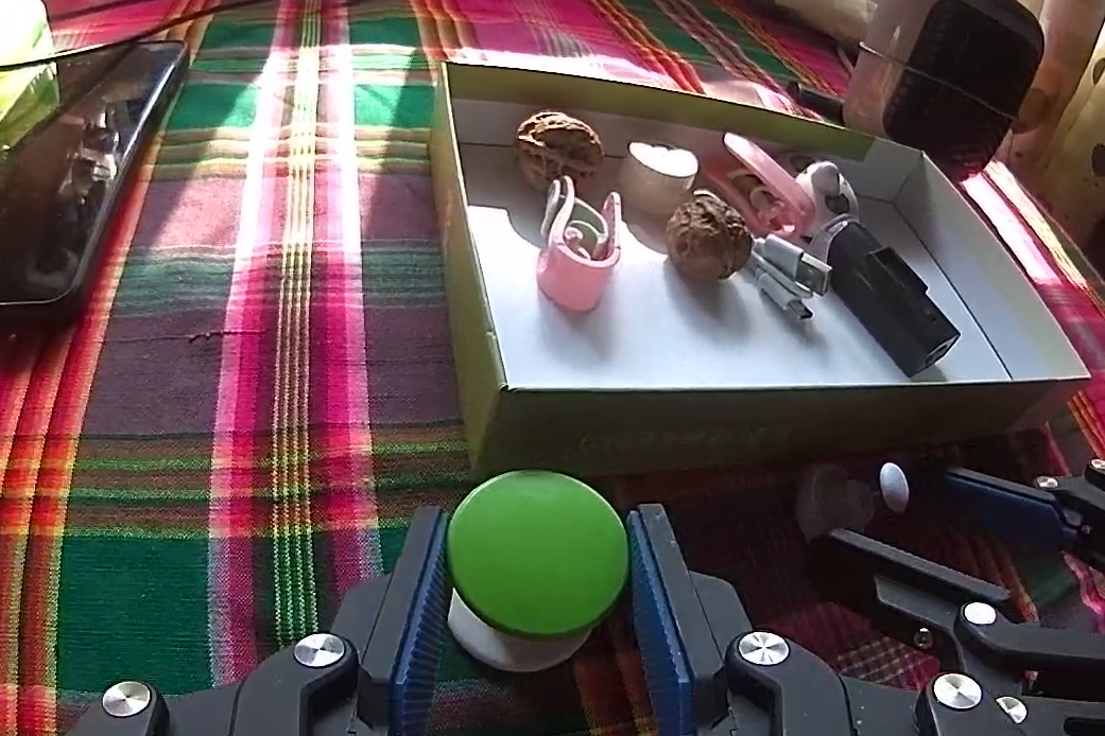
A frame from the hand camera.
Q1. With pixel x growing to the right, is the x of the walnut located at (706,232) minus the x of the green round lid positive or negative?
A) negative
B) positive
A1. B)

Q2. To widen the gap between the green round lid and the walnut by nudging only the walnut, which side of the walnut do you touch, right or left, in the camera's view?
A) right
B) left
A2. B)

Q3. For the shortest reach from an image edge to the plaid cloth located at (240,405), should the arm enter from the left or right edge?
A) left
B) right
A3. A)

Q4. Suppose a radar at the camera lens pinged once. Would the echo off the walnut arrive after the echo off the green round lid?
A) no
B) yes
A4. B)

